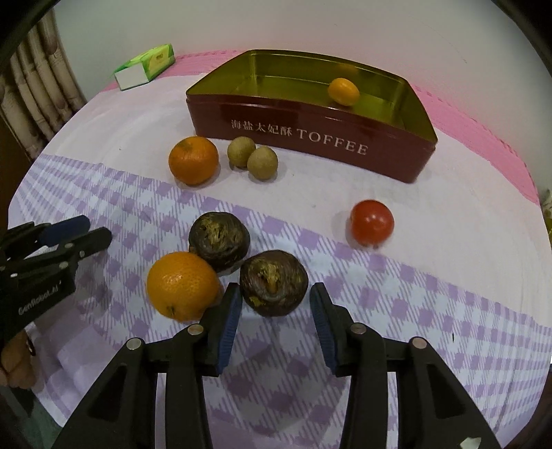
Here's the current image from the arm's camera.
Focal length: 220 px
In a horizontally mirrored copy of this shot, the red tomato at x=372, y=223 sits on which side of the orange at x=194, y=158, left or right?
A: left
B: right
A
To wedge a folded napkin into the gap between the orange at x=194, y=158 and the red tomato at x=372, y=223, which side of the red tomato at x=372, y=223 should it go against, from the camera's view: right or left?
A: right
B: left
B
